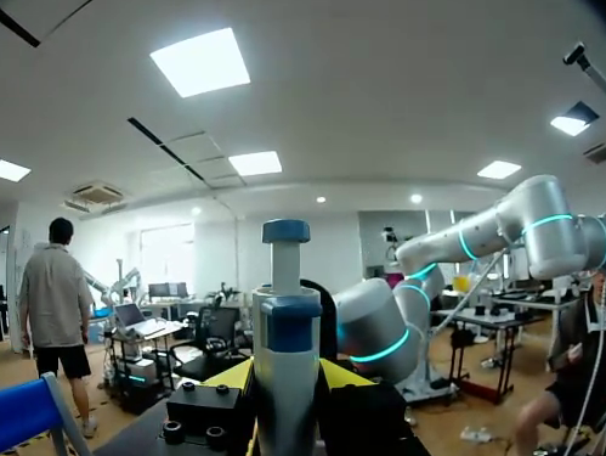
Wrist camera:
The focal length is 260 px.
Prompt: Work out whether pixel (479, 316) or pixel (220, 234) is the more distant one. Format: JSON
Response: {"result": "pixel (220, 234)"}

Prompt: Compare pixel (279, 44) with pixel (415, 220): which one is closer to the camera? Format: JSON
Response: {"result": "pixel (279, 44)"}

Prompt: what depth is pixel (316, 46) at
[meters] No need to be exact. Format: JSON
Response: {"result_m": 1.5}

